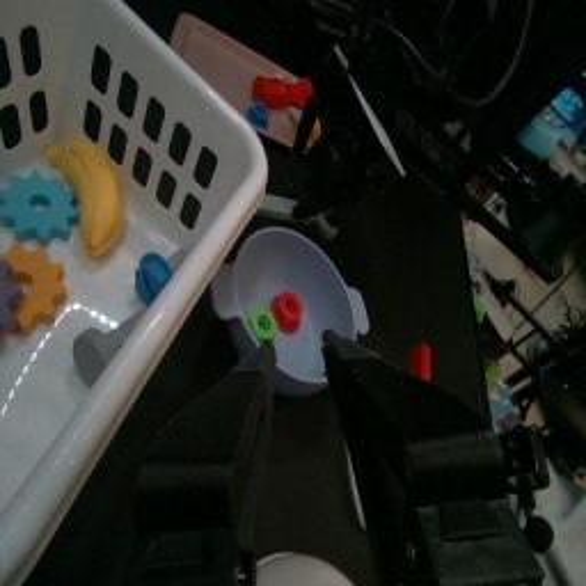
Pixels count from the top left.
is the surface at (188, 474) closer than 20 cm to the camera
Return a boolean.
True
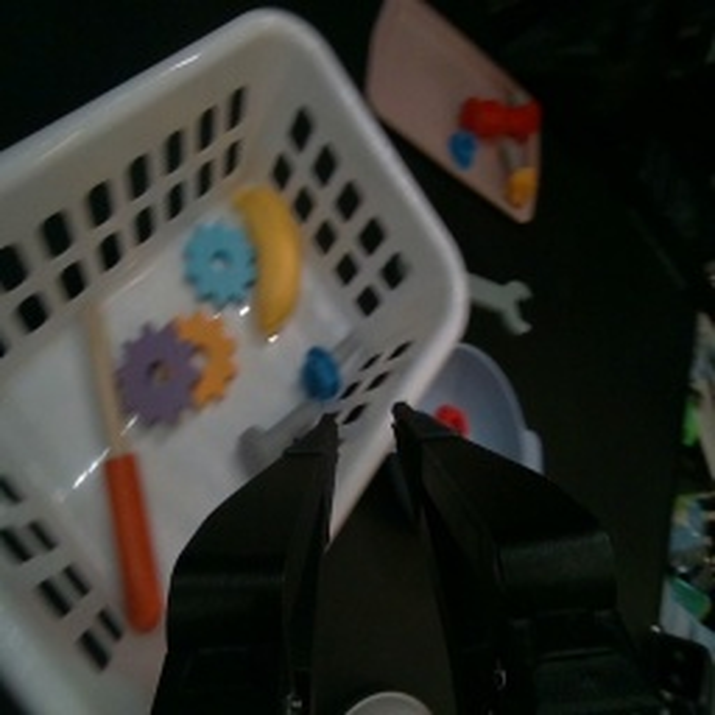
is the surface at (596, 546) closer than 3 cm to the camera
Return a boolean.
False
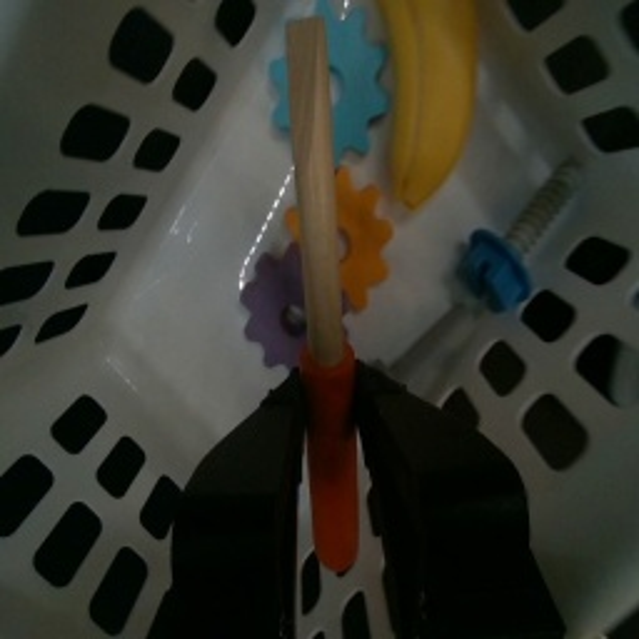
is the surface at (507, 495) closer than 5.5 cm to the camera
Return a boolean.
False
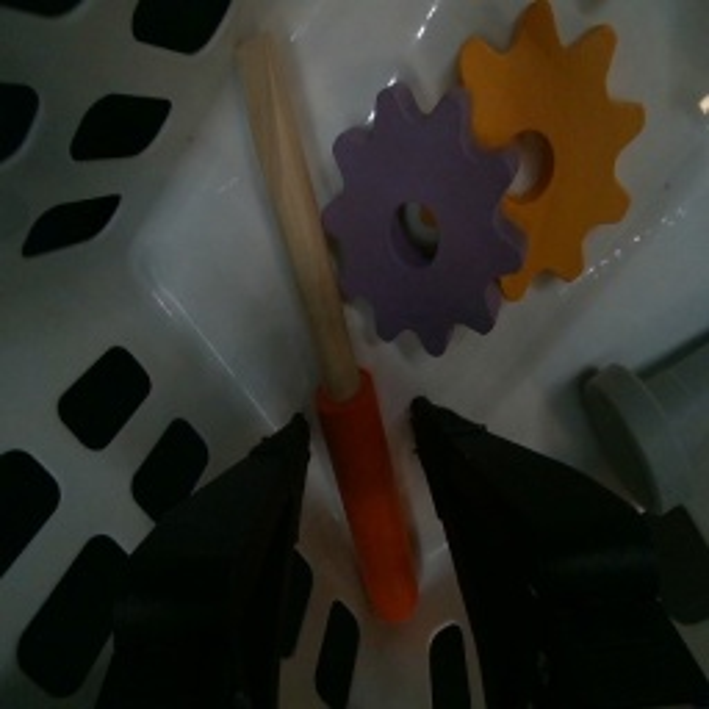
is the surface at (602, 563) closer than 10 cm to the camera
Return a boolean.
True
